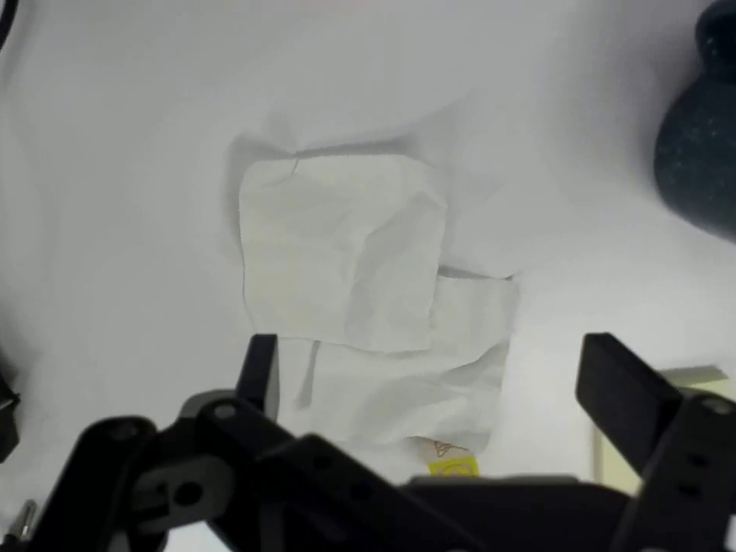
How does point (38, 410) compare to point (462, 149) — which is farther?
point (38, 410)

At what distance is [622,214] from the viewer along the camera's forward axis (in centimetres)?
33.8

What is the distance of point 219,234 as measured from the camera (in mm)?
339

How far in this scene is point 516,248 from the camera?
0.345 meters

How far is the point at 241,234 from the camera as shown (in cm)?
33.7

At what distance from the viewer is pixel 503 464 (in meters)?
0.398

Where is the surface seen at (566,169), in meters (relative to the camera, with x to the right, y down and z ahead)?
(0.112, -0.060, 0.329)

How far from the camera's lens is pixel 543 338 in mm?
364

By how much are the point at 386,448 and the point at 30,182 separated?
285 millimetres

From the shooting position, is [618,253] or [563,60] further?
[618,253]

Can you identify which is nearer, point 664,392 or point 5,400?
point 664,392

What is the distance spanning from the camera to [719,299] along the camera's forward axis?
358 millimetres

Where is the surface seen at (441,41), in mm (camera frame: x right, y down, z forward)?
(39, -125, 305)

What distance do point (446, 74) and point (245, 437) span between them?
25.7cm

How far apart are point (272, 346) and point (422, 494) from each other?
0.217 feet

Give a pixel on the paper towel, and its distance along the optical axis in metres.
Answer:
[343, 253], 0.336 metres

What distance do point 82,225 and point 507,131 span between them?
25.9 centimetres

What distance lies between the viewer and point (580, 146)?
325 mm
